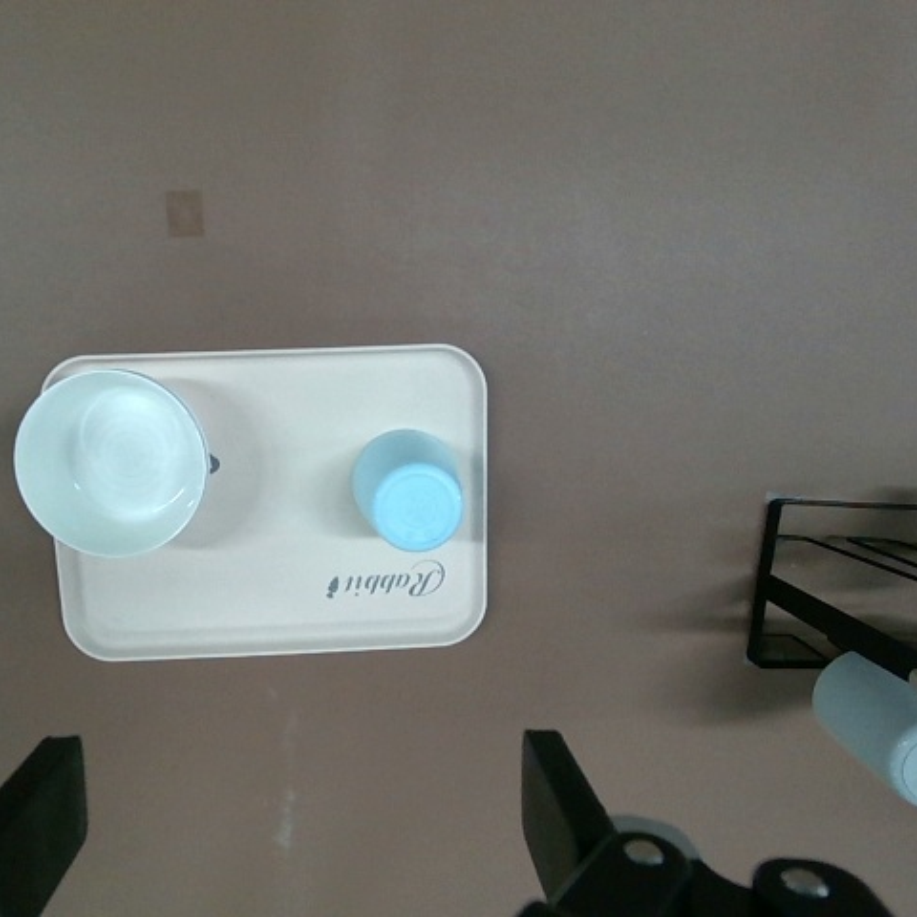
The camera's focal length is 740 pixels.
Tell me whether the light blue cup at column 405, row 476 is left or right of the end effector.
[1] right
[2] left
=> [1] right
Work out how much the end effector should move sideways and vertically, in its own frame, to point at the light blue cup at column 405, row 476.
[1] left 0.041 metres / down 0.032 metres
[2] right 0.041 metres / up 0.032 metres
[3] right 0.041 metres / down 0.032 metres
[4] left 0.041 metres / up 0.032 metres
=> [2] right 0.041 metres / up 0.032 metres
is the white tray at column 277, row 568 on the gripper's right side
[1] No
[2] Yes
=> [1] No
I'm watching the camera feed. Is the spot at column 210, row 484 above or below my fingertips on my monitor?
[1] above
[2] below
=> [1] above
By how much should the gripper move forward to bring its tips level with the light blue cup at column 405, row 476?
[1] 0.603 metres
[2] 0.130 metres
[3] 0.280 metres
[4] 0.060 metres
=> [3] 0.280 metres
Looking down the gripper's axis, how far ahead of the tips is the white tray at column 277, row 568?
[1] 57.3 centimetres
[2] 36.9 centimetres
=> [2] 36.9 centimetres
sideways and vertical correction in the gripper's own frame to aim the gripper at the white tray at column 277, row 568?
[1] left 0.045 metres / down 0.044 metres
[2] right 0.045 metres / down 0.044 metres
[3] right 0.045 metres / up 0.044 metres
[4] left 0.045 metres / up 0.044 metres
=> [1] left 0.045 metres / down 0.044 metres
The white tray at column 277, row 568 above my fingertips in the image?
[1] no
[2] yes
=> [2] yes
